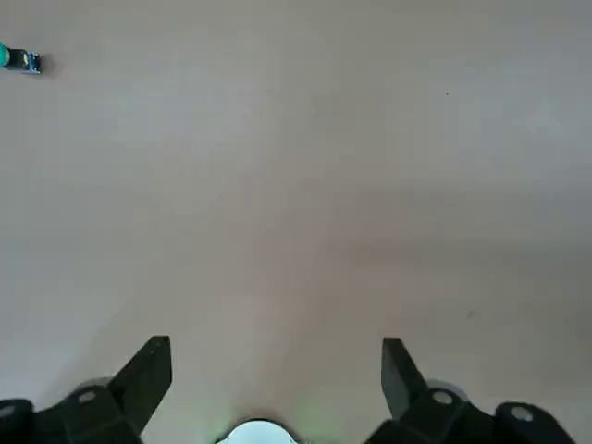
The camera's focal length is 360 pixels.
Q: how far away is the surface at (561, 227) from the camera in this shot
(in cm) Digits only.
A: 62.2
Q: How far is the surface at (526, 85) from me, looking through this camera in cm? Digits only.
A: 57.3
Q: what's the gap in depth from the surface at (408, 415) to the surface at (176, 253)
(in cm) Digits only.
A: 55.9
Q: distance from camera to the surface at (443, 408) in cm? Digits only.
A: 9.1
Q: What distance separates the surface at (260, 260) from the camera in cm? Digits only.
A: 64.7
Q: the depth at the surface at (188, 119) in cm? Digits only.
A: 59.7
